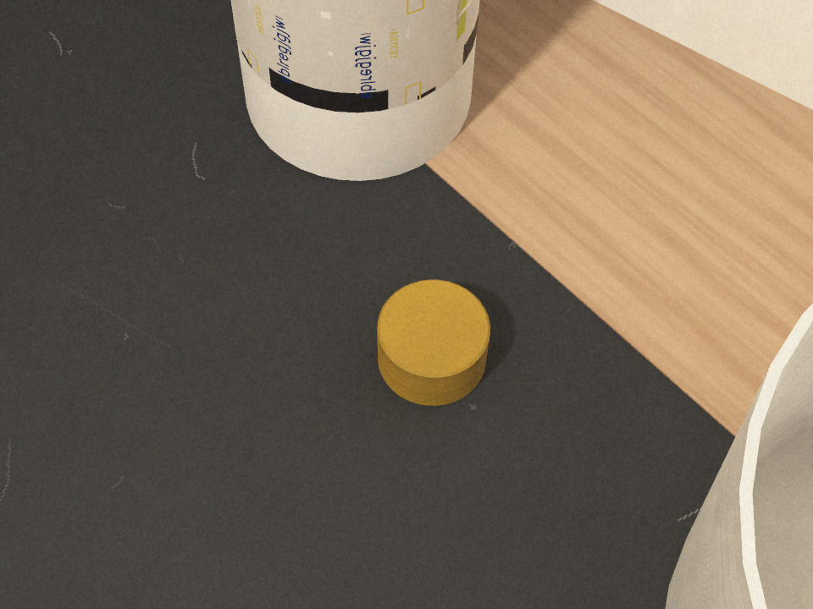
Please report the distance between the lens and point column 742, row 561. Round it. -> Roughly 29 centimeters from the viewpoint.
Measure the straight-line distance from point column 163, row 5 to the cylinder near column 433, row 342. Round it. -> Around 20 centimeters, point to point.
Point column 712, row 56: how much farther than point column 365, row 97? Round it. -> Just about 7 centimeters.
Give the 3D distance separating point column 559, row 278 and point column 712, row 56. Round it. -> ~12 centimeters
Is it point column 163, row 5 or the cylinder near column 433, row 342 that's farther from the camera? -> Point column 163, row 5 is deeper.
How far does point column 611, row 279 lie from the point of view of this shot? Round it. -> Estimated at 46 centimeters.
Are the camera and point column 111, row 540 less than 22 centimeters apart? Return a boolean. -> False
